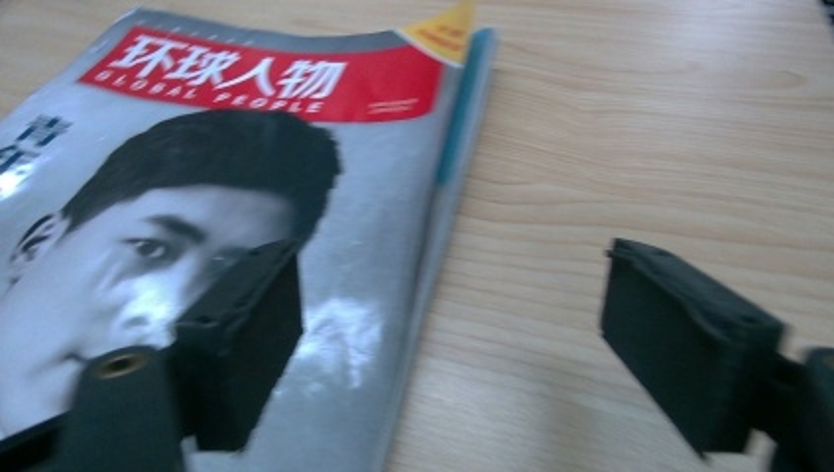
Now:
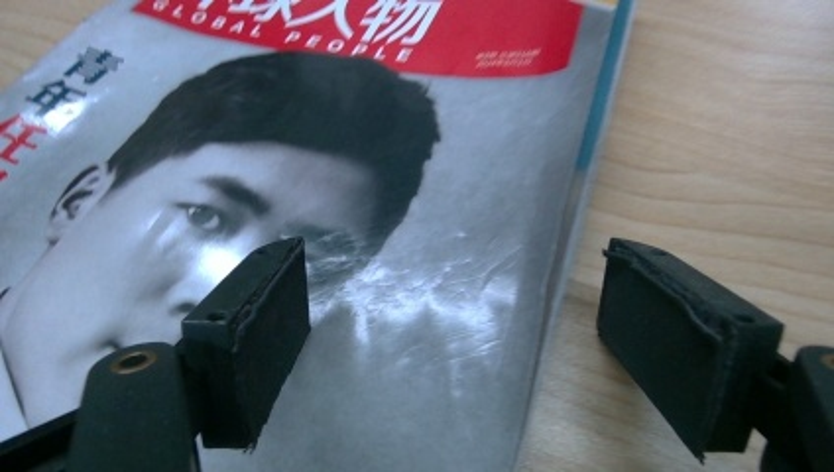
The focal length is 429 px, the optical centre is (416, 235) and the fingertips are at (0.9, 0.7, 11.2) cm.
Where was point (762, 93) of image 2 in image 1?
[588, 121]
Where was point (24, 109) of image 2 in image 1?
out of view
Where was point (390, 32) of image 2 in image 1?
[303, 89]
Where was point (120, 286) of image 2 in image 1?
[78, 309]
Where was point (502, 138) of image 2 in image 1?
[388, 167]
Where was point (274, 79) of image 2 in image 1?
[207, 133]
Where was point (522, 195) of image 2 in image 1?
[401, 209]
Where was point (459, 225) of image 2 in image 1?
[355, 235]
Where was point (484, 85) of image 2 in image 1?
[375, 127]
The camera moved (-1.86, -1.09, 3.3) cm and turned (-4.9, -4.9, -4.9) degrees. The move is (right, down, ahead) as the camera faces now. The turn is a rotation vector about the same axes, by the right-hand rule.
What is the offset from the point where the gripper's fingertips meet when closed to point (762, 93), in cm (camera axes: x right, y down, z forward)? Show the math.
Same point in image 1: (588, 121)
Lens distortion: small
With the camera's turn undone = (588, 121) rotated by (4.9, 4.9, 4.9) degrees = (649, 93)
Disparity in x = 649 - 762 = -113 px
Pixels from centre = 649 - 416 = 233 px
Depth = (focal length * move right - pixels from centre * move ahead) / disparity = (429 * (-1.86) - 233 * 3.3) / (-113) = (-797.94 - 768.9) / (-113) = -1566.84 / (-113) = 13.9 cm
Right of the camera = (x - centre x) * depth / focal length = (762 - 416) * 13.9 / 429 = 11.2 cm
Down from the camera = (y - centre y) * depth / focal length = (93 - 235) * 13.9 / 429 = -4.6 cm
Offset = (right, down, depth) - fingertips = (11.2, -4.6, 13.9) - (0.9, 0.7, 11.2) = (10.3, -5.3, 2.7) cm
If I closed now, would that point be between the fingertips? no
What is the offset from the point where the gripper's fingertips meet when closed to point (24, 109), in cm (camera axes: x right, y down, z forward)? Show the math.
Same point in image 1: out of view, so can't triangulate
Depth: about 15.8 cm
Right of the camera: about -14.6 cm
Down from the camera: about -4.7 cm
Offset = (right, down, depth) - fingertips = (-14.6, -4.7, 15.8) - (0.9, 0.7, 11.2) = (-15.5, -5.4, 4.6) cm
If I closed now, would that point be between the fingertips? no
